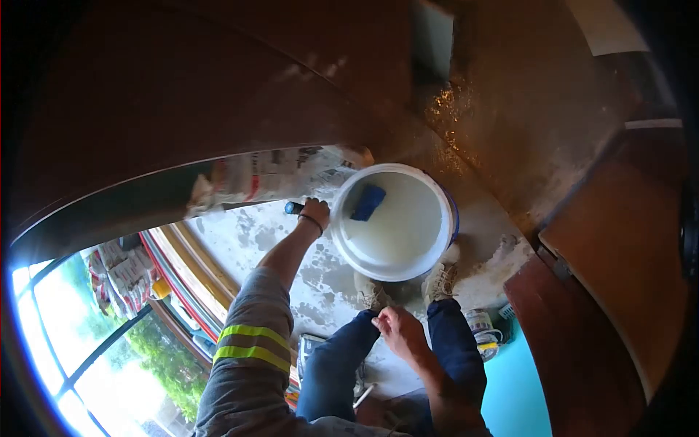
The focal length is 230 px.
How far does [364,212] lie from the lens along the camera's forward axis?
1.958ft

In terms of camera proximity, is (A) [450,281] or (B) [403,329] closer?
(B) [403,329]

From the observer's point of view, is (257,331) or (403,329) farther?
(403,329)

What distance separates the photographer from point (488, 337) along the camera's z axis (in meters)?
0.674

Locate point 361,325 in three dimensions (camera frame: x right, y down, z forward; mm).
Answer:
(22, 319, 666)

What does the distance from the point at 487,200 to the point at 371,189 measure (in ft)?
1.481

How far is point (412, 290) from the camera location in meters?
0.902

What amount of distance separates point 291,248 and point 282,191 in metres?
0.164

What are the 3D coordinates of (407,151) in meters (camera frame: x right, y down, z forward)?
(0.180, -0.252, 0.720)

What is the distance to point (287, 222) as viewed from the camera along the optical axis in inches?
36.96

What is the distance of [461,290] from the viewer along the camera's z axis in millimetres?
847

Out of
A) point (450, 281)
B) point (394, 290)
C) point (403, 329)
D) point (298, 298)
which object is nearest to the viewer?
point (403, 329)

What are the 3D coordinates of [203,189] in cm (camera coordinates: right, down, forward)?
(-22.7, -5.4, 27.6)

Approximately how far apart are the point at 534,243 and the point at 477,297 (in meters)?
0.338

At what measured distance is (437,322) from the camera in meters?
0.597

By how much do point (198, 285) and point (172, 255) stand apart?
287 millimetres

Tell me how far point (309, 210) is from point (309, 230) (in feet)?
0.233

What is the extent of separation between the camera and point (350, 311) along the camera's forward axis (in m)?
1.017

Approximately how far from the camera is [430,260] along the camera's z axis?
1.783ft

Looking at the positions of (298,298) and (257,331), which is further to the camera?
(298,298)

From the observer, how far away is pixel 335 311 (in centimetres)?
104.3

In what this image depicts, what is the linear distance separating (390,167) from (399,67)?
0.225 metres

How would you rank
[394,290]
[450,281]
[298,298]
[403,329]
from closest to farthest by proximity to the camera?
1. [403,329]
2. [450,281]
3. [394,290]
4. [298,298]
